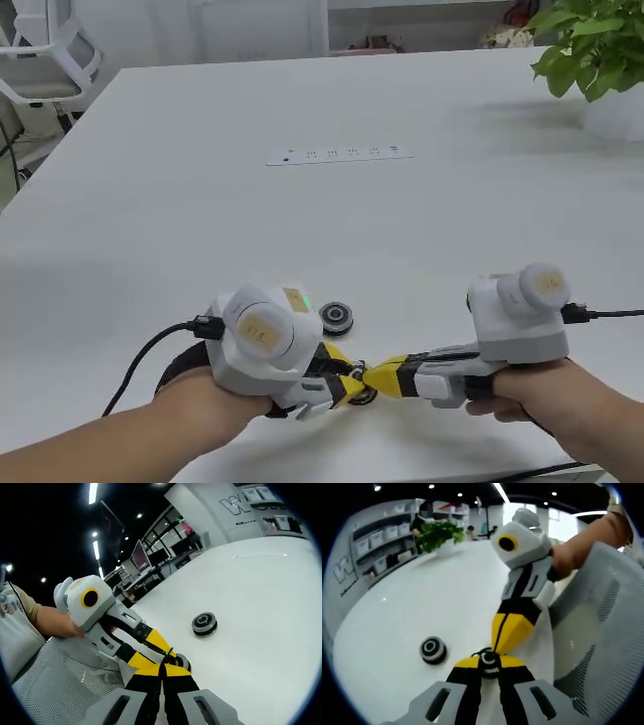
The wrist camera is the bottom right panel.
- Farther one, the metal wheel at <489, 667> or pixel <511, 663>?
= metal wheel at <489, 667>
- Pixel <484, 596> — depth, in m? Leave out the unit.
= 0.256
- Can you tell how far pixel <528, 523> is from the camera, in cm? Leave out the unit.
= 10.2
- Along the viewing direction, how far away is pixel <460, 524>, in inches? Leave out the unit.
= 117.7
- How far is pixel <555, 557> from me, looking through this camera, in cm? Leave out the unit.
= 12.5
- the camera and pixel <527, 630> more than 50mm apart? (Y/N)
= Y
